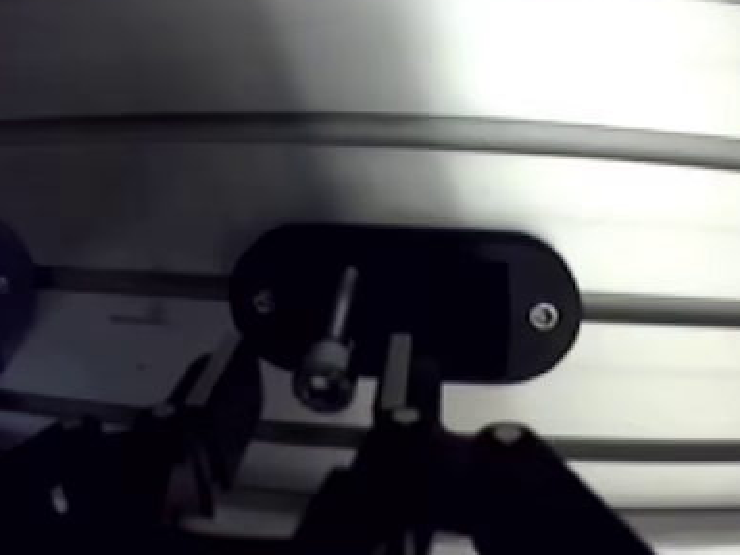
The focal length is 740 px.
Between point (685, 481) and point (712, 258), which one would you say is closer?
point (712, 258)

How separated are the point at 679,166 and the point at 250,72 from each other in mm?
128

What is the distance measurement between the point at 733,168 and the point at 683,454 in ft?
0.325

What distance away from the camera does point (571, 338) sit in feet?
0.680

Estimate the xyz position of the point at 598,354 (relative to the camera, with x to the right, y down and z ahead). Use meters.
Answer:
(0.070, 0.024, 0.220)

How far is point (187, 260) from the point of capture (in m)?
0.228

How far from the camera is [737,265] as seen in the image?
0.204 m

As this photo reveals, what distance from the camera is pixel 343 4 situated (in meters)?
0.198

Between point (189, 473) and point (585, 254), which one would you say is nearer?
point (189, 473)

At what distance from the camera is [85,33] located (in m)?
0.210

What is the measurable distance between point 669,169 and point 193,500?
0.511ft

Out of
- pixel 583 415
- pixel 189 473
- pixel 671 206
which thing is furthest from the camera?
pixel 583 415

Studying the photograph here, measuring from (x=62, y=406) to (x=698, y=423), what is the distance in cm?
22.7

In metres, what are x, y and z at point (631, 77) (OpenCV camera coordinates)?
(0.073, -0.057, 0.193)

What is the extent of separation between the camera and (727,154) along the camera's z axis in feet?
0.658

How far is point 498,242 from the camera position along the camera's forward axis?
20.6 centimetres

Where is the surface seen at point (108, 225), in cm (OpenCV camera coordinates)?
(-8.5, -1.7, 22.9)

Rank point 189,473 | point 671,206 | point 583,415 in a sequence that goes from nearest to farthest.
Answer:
point 189,473 < point 671,206 < point 583,415

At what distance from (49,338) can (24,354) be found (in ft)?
0.049

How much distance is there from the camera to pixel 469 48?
197mm

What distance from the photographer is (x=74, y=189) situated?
22.7cm

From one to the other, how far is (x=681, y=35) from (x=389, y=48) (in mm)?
83
